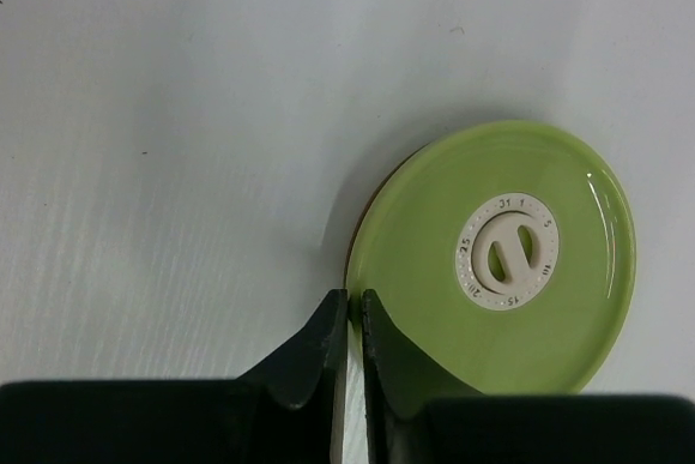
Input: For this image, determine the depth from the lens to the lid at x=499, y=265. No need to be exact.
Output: Relative to the camera, the lid at x=499, y=265 sits at a depth of 16 cm.
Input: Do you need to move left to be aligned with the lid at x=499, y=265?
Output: no
